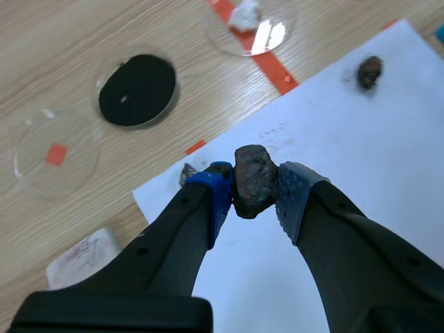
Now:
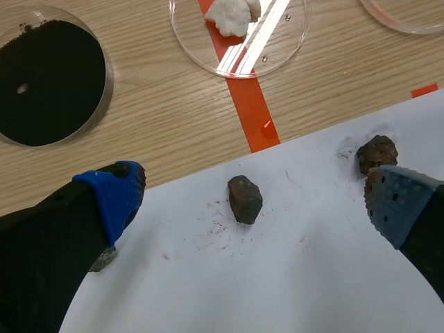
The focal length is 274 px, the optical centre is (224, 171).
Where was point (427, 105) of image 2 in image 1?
[395, 32]
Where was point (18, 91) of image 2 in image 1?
[121, 100]
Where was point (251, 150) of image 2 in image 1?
[281, 94]
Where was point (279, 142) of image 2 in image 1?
[298, 84]
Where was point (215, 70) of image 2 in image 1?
[242, 53]
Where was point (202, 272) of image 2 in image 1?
hidden
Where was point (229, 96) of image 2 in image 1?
[255, 66]
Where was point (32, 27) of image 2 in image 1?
[124, 63]
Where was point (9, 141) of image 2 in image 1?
[122, 129]
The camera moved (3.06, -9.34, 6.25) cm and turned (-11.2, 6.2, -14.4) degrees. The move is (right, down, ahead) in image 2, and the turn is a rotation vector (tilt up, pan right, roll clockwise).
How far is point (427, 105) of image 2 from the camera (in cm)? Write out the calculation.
Same point in image 1: (395, 32)
Lens distortion: small
Without the rotation = (395, 32) rotated by (11.2, -6.2, 14.4) degrees = (408, 18)
Disparity in y = 18 - 105 = -87 px
Pixels from centre = 18 - 171 = -153 px
Depth = (focal length * move down - pixels from centre * move ahead) / disparity = (274 * (-9.34) - (-153) * 6.25) / (-87) = (-2559.16 - (-956.25)) / (-87) = -1602.91 / (-87) = 18.4 cm
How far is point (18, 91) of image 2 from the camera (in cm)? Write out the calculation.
Same point in image 1: (121, 100)
Lens distortion: small
Without the rotation = (121, 100) rotated by (11.2, -6.2, 14.4) degrees = (107, 3)
Disparity in x = 107 - 18 = 89 px
Pixels from centre = 107 - 224 = -117 px
Depth = (focal length * move right - pixels from centre * move ahead) / disparity = (274 * 3.06 - (-117) * 6.25) / 89 = (838.44 - (-731.25)) / 89 = 1569.69 / 89 = 17.6 cm
